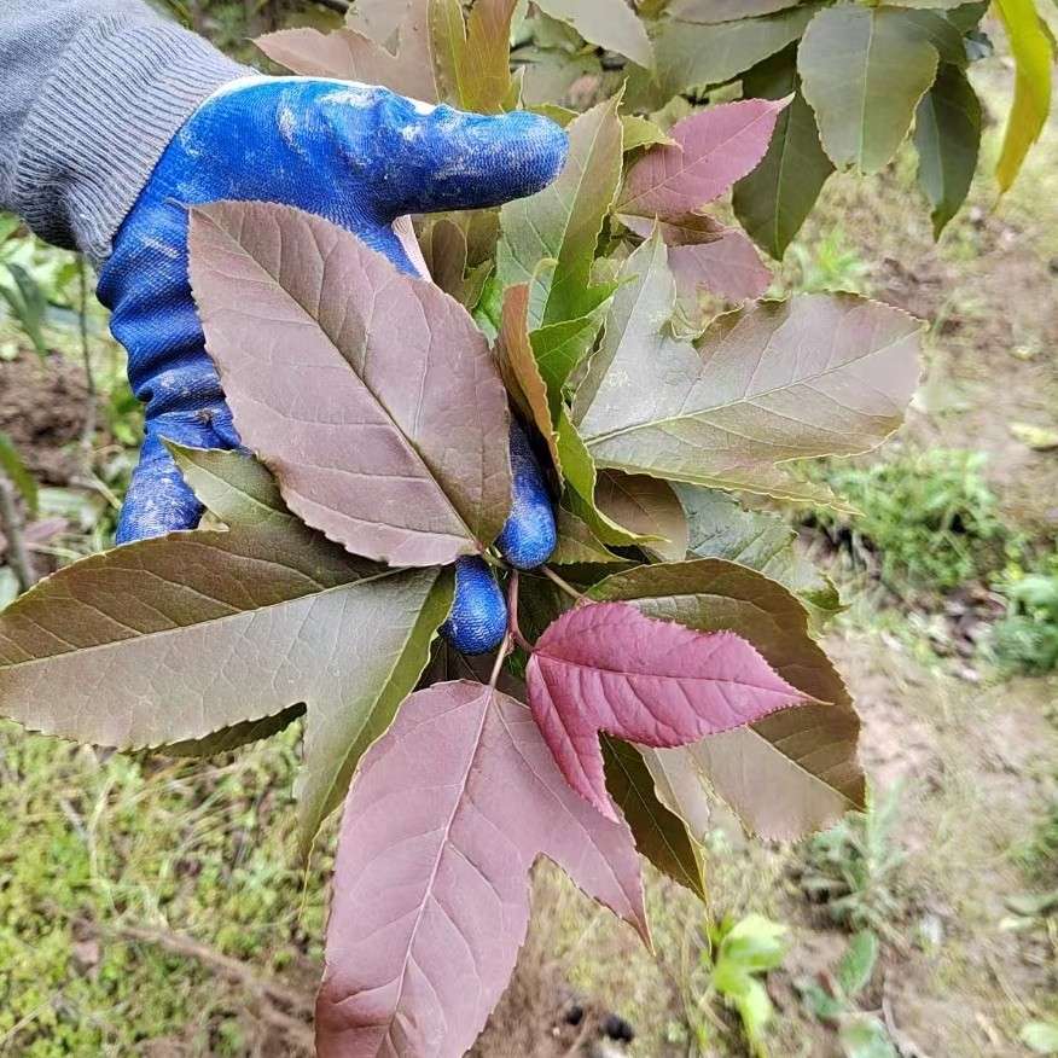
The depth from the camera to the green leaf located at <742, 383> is 18.7 inches.
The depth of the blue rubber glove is 20.0 inches.
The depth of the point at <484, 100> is 20.6 inches.
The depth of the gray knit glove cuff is 22.5 inches.
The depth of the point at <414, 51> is 21.5 inches.
